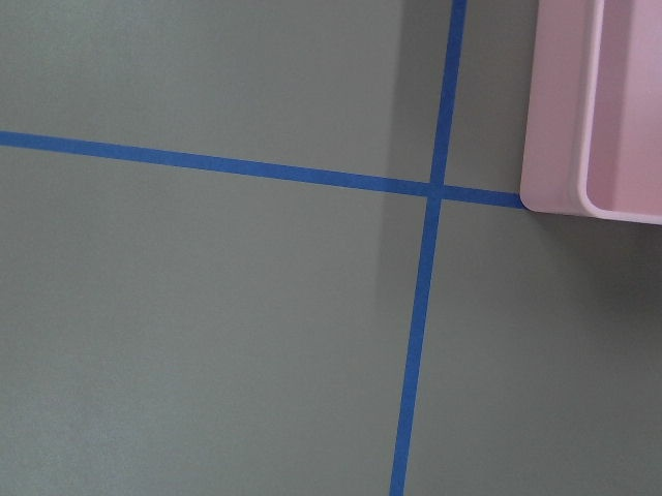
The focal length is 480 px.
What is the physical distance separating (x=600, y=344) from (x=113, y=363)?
1.135 feet

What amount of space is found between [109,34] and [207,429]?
286mm

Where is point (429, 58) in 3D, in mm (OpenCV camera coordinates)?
(68, -134, 334)

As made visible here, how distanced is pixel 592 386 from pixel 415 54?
0.266 meters

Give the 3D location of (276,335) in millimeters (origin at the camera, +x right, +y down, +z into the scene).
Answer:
(-39, 60, 341)

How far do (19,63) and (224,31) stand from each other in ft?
0.481

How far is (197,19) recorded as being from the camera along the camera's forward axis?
334 millimetres

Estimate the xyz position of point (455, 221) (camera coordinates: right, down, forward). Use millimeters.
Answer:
(87, -21, 338)

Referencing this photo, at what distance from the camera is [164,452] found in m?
0.343

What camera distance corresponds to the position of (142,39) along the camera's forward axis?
0.334m

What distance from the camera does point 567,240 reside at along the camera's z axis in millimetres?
338

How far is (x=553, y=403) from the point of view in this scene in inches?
13.46

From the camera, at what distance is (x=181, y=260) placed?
1.114 feet

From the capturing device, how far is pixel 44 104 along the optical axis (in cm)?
33.6

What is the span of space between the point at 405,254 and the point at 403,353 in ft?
0.231

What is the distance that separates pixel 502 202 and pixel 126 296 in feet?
0.894

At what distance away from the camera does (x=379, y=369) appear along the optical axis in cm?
34.2

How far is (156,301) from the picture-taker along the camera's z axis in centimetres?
34.0
